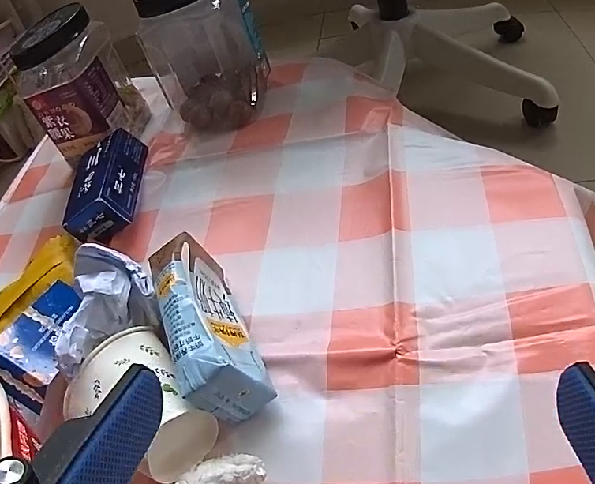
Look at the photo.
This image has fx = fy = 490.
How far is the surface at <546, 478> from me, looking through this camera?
~204 millimeters

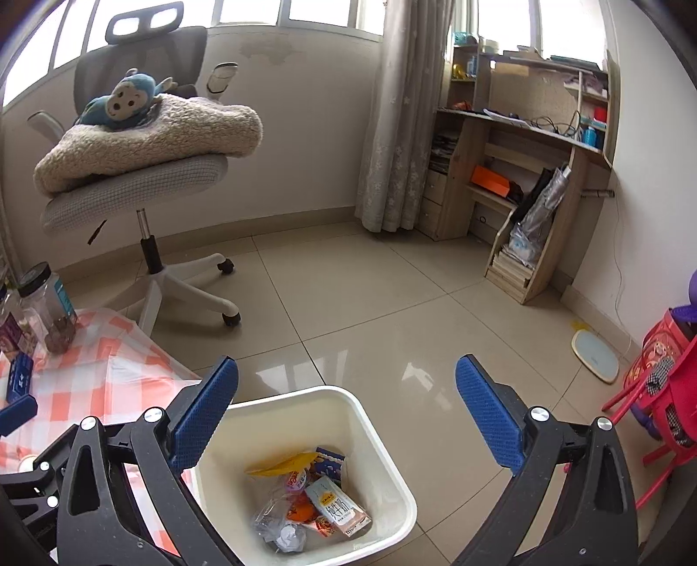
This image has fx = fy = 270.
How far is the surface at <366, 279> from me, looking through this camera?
~1050 millimeters

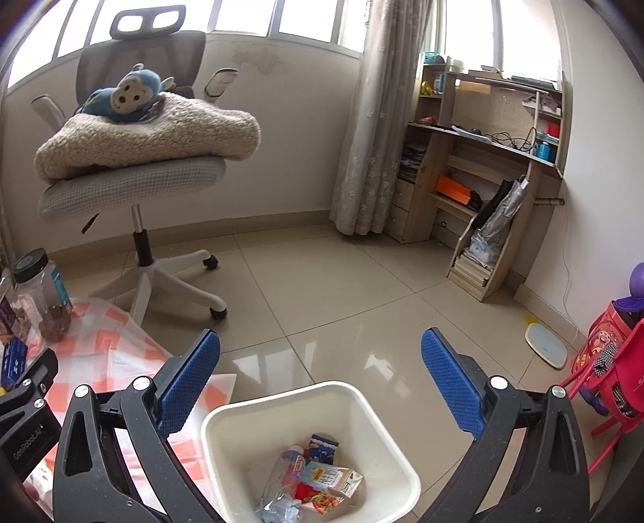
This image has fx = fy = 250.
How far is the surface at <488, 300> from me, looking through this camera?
~1029 millimeters

